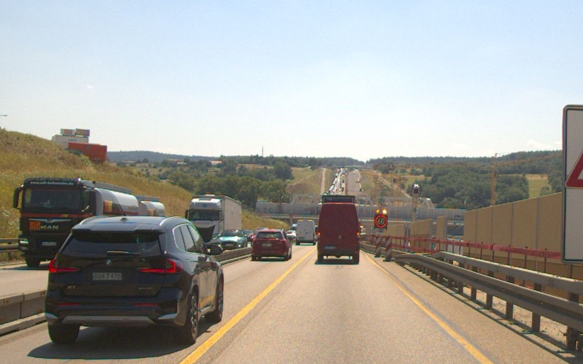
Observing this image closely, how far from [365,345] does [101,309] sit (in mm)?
3410

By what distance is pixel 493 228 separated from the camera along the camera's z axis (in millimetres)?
42810

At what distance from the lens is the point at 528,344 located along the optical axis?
11120 millimetres

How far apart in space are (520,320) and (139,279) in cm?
725

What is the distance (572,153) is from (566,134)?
384 millimetres

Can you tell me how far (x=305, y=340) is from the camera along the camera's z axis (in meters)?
11.4

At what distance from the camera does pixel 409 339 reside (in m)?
11.5

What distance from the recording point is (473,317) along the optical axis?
14636mm

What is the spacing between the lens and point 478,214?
47.4 meters

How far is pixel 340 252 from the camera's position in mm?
37075

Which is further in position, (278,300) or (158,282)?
(278,300)

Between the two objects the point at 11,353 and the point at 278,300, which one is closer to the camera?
the point at 11,353

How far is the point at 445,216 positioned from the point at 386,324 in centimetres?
5076

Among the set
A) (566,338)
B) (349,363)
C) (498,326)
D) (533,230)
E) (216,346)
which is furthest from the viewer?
(533,230)

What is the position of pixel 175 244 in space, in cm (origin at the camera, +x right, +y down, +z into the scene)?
(-142, 74, 1047)

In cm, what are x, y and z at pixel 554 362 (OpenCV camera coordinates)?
(312, 204, 964)

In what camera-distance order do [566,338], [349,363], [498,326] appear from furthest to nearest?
[498,326], [566,338], [349,363]

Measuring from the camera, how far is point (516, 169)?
36.3ft

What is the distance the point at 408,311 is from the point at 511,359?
19.7 feet

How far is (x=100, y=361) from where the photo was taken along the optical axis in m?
9.48

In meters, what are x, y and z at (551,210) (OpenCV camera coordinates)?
(9.83, 1.00, 31.05)

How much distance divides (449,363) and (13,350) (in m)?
5.35

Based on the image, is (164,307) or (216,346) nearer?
(164,307)
